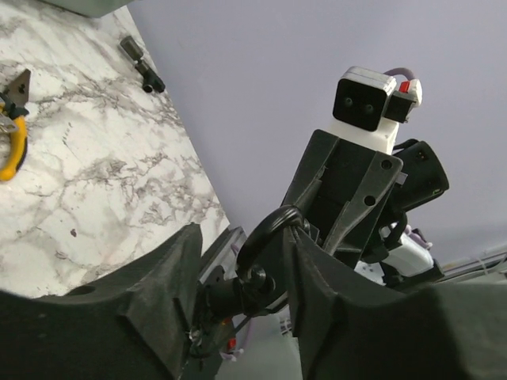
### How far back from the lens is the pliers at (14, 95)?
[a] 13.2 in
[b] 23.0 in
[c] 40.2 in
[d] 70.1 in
a

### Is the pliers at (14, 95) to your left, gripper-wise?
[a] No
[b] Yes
b

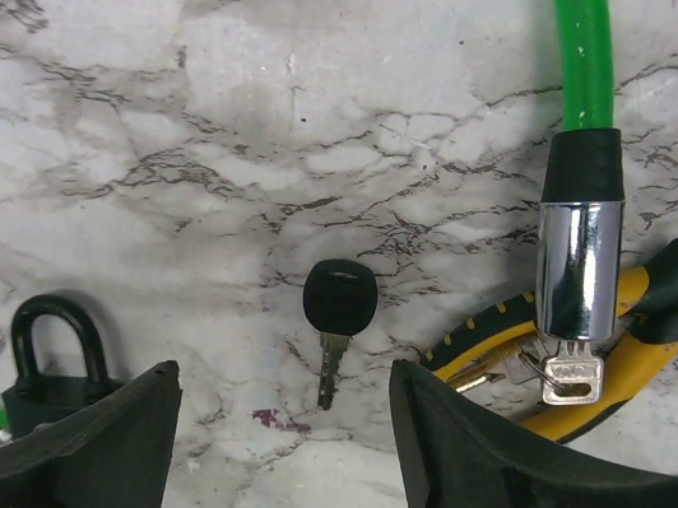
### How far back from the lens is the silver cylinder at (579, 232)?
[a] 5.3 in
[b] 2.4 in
a

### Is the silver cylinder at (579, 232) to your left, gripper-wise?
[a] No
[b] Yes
a

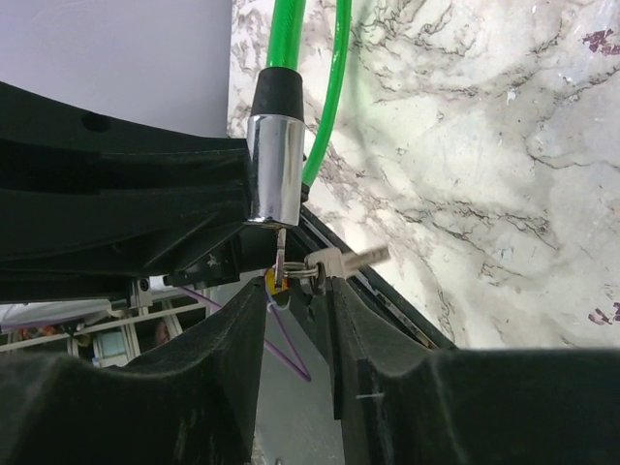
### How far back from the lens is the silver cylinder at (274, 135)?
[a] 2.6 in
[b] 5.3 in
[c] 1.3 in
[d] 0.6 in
b

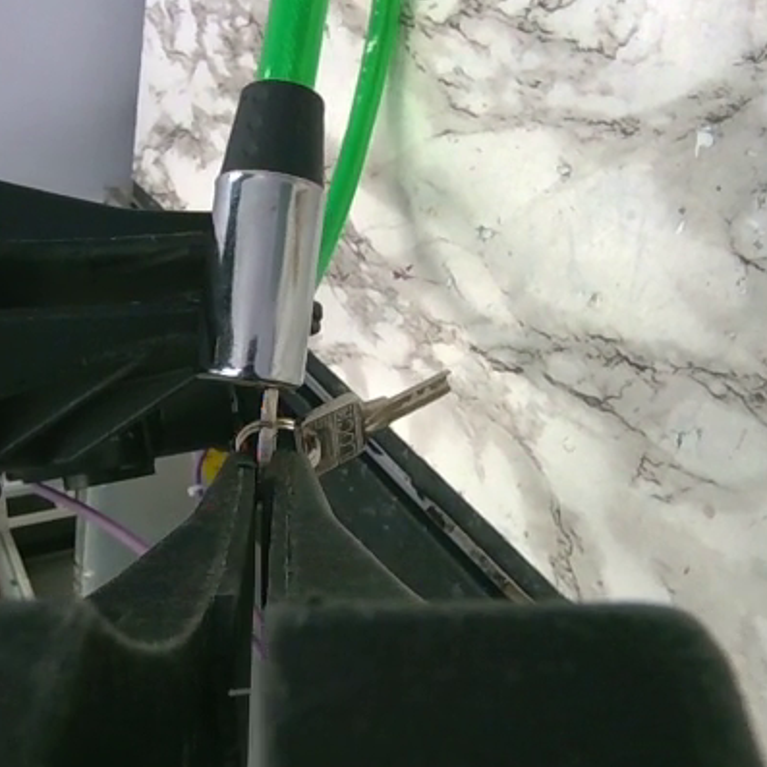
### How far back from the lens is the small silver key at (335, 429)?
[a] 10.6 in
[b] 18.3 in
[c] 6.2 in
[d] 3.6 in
c

